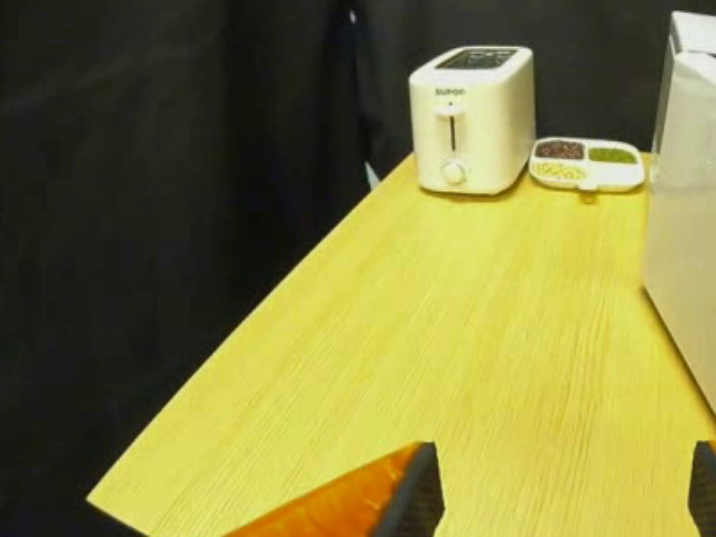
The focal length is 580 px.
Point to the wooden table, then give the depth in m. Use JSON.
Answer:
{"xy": [473, 394], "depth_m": 0.393}

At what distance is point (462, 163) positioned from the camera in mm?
629

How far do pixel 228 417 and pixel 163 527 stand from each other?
108 millimetres

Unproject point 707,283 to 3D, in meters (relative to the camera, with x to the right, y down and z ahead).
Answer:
(0.227, 0.016, 0.325)

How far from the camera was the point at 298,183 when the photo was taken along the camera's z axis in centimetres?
82.4

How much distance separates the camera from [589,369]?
396mm

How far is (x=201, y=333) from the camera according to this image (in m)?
0.686

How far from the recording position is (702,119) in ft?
1.015

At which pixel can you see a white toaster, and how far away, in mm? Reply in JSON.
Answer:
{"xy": [473, 119], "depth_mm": 595}

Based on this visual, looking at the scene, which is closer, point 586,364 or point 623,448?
point 623,448

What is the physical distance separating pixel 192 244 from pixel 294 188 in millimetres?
226

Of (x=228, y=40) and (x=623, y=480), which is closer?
(x=623, y=480)

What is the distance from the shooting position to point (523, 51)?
69.9 centimetres

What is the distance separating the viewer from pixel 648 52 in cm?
66.9

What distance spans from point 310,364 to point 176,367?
29.4 cm

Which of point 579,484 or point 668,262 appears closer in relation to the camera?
point 579,484

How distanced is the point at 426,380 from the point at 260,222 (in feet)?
1.401

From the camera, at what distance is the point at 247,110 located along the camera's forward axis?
0.689 metres

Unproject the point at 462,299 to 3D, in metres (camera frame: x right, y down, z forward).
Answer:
(0.090, 0.031, 0.491)

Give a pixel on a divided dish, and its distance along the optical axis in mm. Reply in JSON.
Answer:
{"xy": [588, 165], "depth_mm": 683}
